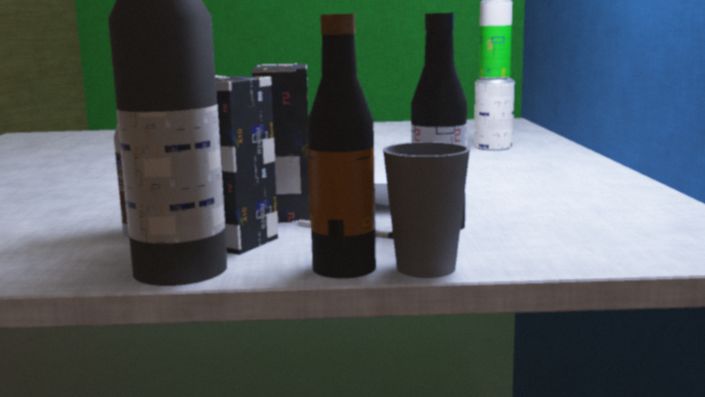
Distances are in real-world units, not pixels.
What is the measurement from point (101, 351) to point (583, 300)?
2.28m

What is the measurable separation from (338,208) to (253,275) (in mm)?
103

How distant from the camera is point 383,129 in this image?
1558mm

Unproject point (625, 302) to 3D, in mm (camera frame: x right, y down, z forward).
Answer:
(240, 91, 641)

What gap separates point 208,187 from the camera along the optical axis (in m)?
0.64

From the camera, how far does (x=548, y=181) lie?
3.338ft

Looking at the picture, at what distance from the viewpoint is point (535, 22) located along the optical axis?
1553 millimetres

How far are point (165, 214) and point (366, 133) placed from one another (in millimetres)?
188

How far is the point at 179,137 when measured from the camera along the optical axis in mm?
611

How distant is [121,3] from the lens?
59.6 centimetres

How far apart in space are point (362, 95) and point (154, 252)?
23.0 cm

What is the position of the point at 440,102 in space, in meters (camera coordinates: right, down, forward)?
(0.091, -0.100, 0.749)

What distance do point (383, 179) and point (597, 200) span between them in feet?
0.91

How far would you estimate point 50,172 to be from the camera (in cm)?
116.6

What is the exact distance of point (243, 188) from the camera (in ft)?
2.34

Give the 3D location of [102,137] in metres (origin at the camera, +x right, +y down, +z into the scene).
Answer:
(-0.540, -0.133, 1.545)

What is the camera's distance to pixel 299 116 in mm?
807

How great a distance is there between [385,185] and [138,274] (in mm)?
323
